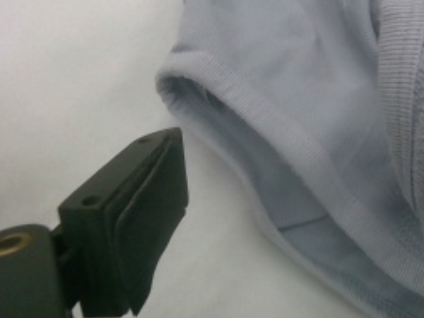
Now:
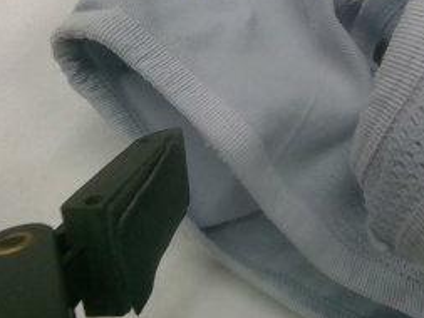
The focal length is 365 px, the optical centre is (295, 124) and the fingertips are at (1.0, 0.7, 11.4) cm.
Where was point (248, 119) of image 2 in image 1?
[317, 137]
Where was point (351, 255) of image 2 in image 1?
[414, 260]
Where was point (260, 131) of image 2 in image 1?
[328, 147]
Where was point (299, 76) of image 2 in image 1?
[359, 94]
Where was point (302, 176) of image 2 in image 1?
[368, 187]
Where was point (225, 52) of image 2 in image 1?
[294, 76]
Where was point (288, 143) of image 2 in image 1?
[353, 157]
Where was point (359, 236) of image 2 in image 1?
[422, 243]
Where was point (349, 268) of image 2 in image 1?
[413, 272]
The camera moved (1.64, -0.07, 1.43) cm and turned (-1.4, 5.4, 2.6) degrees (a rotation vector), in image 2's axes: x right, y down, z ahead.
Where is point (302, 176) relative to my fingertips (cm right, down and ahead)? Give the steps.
Match in image 1: (368, 187)
Lens distortion: small
Without the rotation = (368, 187) rotated by (1.4, -5.4, -2.6) degrees = (335, 174)
Disparity in x = 335 − 302 = 33 px
Pixels from centre = 335 − 295 = 40 px
Depth = (focal length × move right − pixels from centre × move ahead) ÷ disparity = (365 × 1.64 − 40 × 1.43) ÷ 33 = (598.6 − 57.2) ÷ 33 = 541.4 ÷ 33 = 16.4 cm
Right of the camera = (x − centre x) × depth ÷ focal length = (302 − 295) × 16.4 ÷ 365 = 0.3 cm
Down from the camera = (y − centre y) × depth ÷ focal length = (176 − 124) × 16.4 ÷ 365 = 2.3 cm
From the fingertips = (right, down, depth) − fingertips = (0.3, 2.3, 16.4) − (1.0, 0.7, 11.4) = (-0.7, 1.6, 5.0) cm
Is that point where the fingertips would close? no
